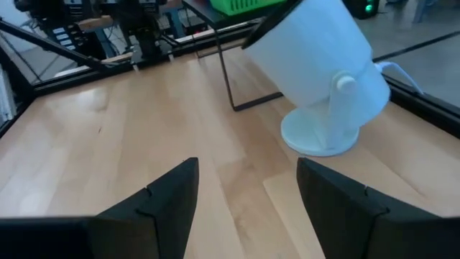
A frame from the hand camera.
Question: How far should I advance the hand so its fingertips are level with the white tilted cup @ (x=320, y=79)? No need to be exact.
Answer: Around 14 centimeters.

